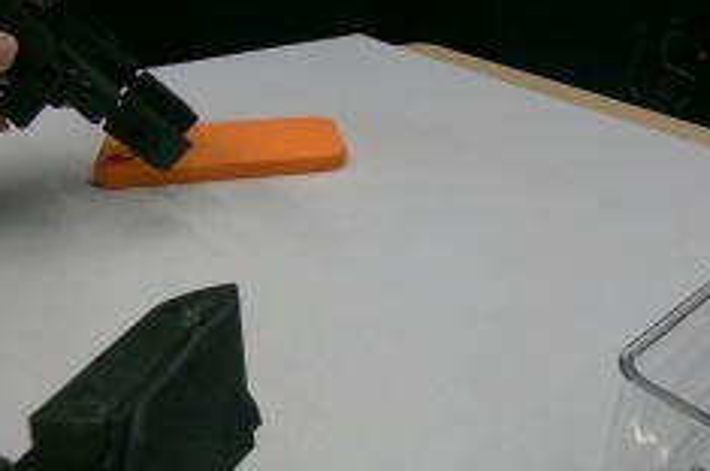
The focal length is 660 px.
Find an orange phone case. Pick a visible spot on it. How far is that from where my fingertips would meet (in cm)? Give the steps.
Where the fingertips would meet: pixel (491, 318), depth ~ 11.2 cm
Orange phone case: pixel (282, 146), depth ~ 42.6 cm
Forward = object depth - fingertip depth = 42.6 - 11.2 = 31.4 cm
Right of the fingertips ~ -11.1 cm
Down from the fingertips ~ -9.3 cm
Straight-line distance = sqrt(forward**2 + right**2 + down**2) = sqrt(31.4**2 + (-11.1)**2 + (-9.3)**2) = 34.6 cm
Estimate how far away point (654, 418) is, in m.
0.151
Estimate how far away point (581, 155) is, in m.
0.460
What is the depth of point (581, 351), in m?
0.277
